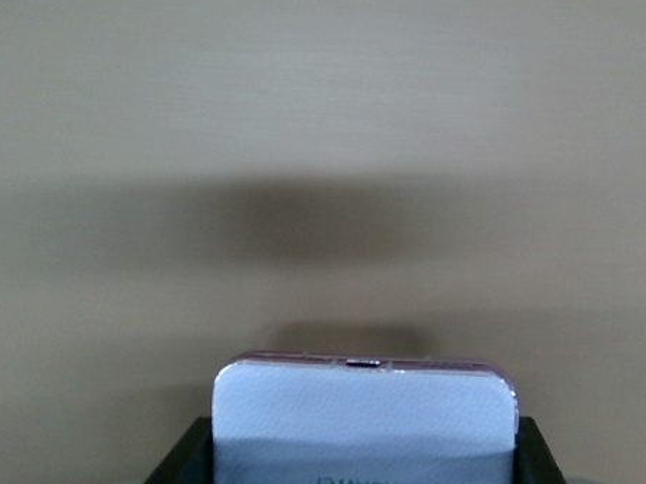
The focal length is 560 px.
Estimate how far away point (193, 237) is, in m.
0.179
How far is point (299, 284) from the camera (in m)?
0.186
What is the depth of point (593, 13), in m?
0.184
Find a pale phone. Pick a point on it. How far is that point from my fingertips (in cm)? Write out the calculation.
Where the fingertips would meet: pixel (364, 436), depth ≈ 16.4 cm
Pale phone: pixel (352, 460), depth ≈ 12.9 cm
Ahead = object depth - fingertip depth = 12.9 - 16.4 = -3.5 cm
Right of the fingertips ≈ -0.1 cm
Down from the fingertips ≈ -0.8 cm
Distance = √(ahead² + right² + down²) = √((-3.5)² + (-0.1)² + (-0.8)²) = 3.6 cm
